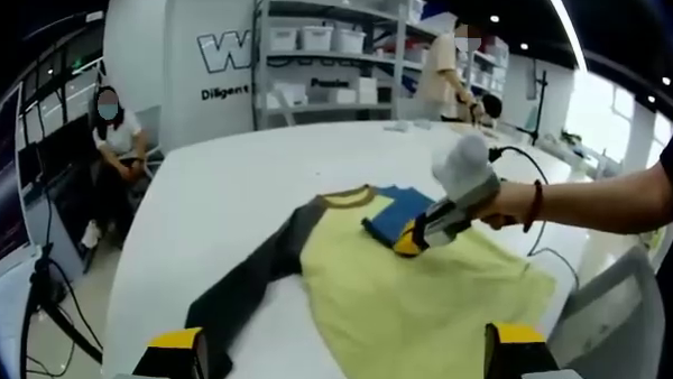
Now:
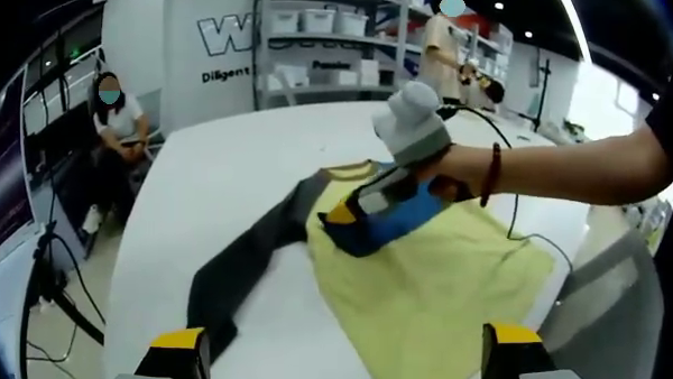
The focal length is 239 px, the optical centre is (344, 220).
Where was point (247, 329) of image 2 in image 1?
[242, 361]
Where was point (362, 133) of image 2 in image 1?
[361, 157]
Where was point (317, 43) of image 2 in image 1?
[316, 60]
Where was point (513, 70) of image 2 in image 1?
[509, 82]
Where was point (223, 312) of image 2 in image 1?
[219, 344]
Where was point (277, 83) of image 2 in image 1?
[276, 102]
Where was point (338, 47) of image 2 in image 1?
[336, 65]
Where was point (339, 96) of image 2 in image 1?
[337, 116]
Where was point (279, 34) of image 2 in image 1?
[278, 51]
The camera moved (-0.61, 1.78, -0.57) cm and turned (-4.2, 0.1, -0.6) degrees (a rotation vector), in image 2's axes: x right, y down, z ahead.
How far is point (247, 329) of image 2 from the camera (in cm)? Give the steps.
Same point in image 1: (242, 361)
Lens distortion: too large to triangulate
Depth by eye ≈ 21.5 cm
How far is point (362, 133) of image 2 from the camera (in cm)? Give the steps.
Same point in image 1: (361, 157)
Lens distortion: small
Corrected for the turn = (361, 157) rotated by (4.2, -0.1, 0.6) degrees = (362, 138)
Shift in y = 138 - 133 = 5 px, too small to triangulate
Depth by eye ≈ 71.2 cm
